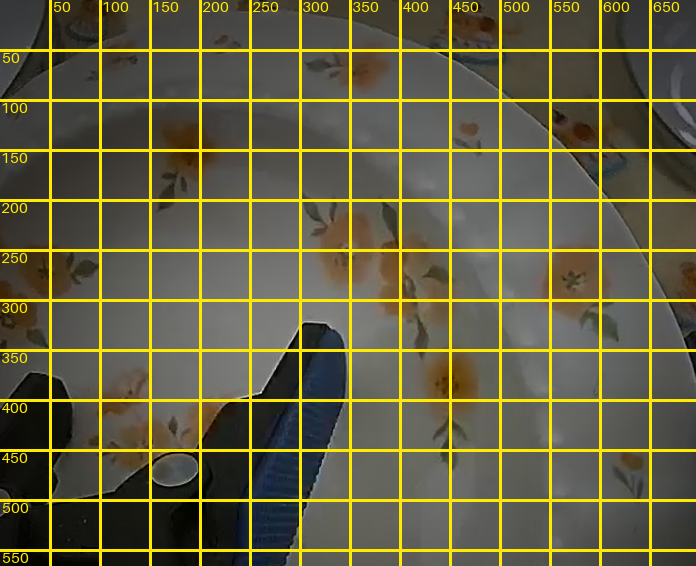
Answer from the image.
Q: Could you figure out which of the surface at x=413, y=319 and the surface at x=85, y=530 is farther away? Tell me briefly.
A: Farther: the surface at x=413, y=319
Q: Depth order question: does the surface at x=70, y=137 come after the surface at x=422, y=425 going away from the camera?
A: Yes.
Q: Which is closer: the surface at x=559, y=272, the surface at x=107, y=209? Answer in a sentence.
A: The surface at x=559, y=272 is nearer the lens.
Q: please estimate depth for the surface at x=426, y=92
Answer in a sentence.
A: It's about 4.9 inches away.
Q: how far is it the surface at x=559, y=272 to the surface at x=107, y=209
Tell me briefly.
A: About 4.2 inches, straight-line.
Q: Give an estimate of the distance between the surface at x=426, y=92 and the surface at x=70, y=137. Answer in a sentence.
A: My estimate is 3.4 inches.
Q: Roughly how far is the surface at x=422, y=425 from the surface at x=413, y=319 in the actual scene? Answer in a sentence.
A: That's roughly 0.8 inches.
